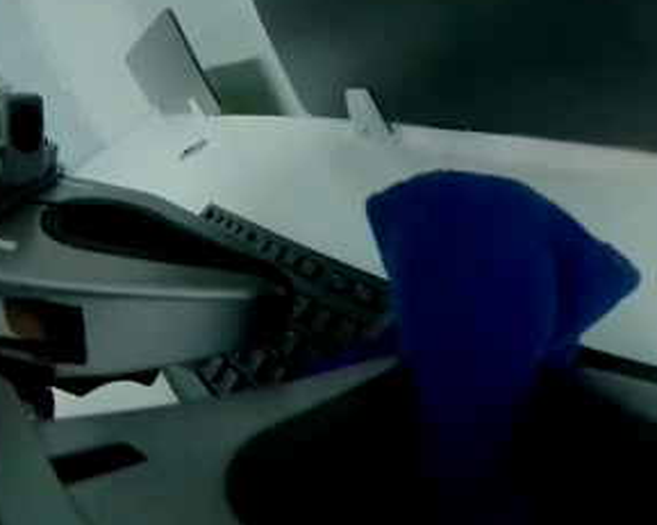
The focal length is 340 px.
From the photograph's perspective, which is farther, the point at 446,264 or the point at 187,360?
the point at 187,360

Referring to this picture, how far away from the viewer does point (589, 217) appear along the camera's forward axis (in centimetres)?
16.7

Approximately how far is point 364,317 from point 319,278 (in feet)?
0.156

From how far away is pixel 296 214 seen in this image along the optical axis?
0.333 metres

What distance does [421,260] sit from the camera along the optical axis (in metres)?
0.084

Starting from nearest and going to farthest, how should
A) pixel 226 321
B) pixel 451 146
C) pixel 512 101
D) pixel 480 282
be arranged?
pixel 480 282
pixel 226 321
pixel 512 101
pixel 451 146

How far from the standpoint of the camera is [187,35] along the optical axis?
0.985 metres

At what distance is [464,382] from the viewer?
7.4 centimetres

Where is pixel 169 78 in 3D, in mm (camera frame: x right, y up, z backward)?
(-438, 435, -836)

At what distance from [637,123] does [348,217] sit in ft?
0.771

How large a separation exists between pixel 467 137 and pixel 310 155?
192mm

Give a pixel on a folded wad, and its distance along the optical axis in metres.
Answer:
(476, 310), 0.074 metres

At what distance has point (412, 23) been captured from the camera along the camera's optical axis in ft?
0.731

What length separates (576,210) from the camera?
0.175 metres

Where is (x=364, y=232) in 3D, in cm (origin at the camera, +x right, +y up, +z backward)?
(2.7, 2.2, -26.7)

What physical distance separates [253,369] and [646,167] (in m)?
0.286

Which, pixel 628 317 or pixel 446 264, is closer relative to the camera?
pixel 446 264

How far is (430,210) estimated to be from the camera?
0.083m
